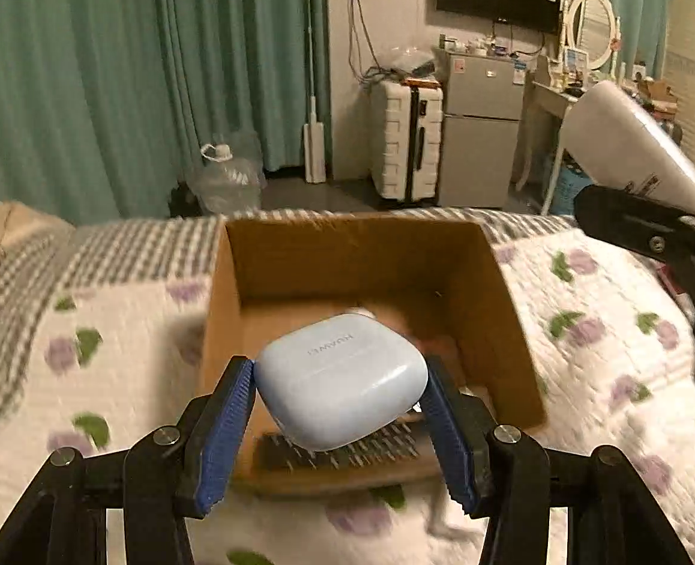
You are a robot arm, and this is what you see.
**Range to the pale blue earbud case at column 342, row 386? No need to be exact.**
The pale blue earbud case at column 342, row 386 sits 10 cm from the camera.

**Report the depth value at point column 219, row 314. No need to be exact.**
The range from the camera to point column 219, row 314 is 25 cm.

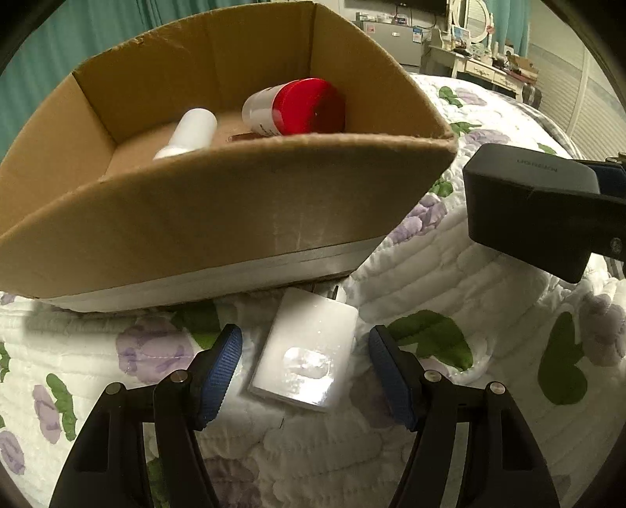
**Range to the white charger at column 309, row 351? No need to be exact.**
The white charger at column 309, row 351 sits 10 cm from the camera.

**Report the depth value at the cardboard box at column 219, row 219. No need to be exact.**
The range from the camera to the cardboard box at column 219, row 219 is 5 cm.

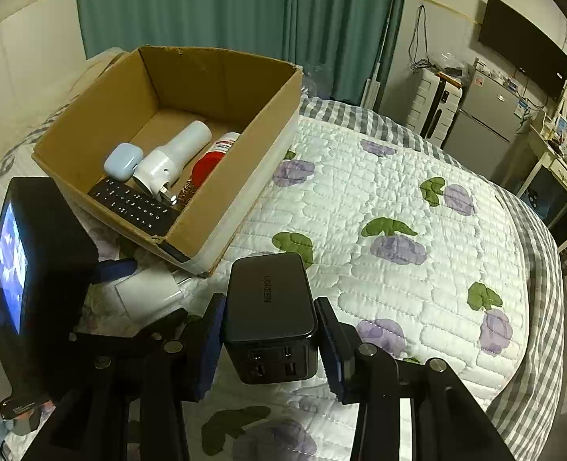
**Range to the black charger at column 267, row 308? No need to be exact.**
The black charger at column 267, row 308 sits 10 cm from the camera.

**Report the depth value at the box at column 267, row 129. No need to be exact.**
The range from the camera to the box at column 267, row 129 is 18 cm.

